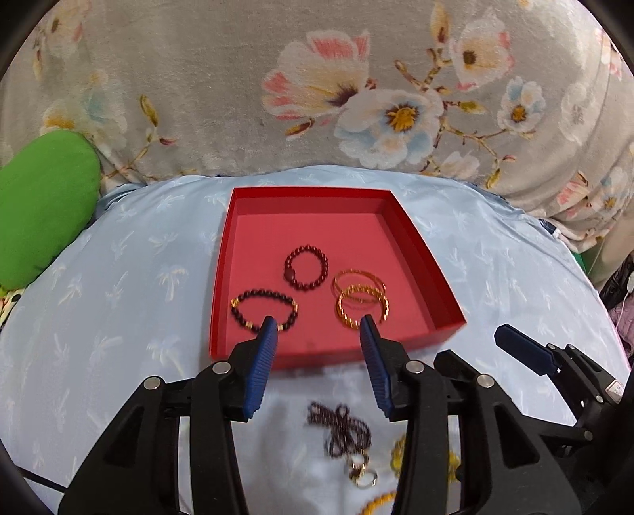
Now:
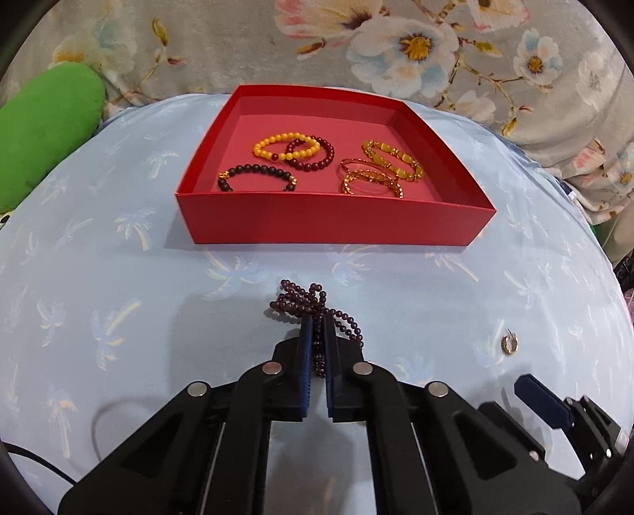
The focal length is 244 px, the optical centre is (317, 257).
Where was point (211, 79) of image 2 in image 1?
[203, 161]
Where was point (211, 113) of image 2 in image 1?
[209, 212]
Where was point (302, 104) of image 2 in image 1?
[295, 203]
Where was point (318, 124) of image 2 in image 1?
[311, 223]
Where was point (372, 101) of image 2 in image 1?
[361, 194]
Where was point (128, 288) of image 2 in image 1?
hidden
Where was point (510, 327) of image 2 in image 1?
hidden
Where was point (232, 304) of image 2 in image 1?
[263, 422]
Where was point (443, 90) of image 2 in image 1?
[428, 155]
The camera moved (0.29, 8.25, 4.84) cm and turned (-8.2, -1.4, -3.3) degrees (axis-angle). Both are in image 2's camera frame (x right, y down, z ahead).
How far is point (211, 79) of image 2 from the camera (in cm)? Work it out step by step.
In image 1: (203, 161)
Lens distortion: too large to triangulate
Depth by eye ≈ 34.5 cm
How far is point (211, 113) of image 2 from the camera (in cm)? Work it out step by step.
In image 1: (209, 212)
Lens distortion: too large to triangulate
Depth by eye ≈ 28.1 cm
